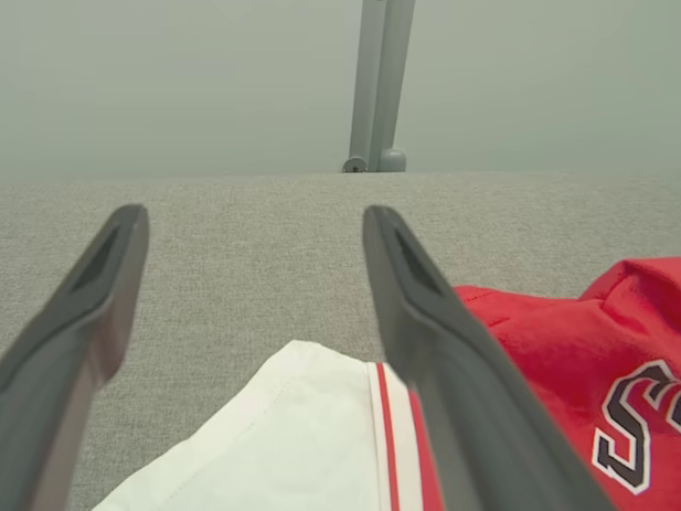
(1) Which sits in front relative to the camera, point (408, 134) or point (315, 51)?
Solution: point (315, 51)
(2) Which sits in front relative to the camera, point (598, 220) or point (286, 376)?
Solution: point (286, 376)
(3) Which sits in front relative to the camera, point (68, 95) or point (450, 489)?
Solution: point (450, 489)
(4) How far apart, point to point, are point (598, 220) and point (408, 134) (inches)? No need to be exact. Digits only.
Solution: 16
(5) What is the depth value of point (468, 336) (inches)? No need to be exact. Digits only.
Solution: 3
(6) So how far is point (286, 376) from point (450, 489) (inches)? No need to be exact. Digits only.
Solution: 8
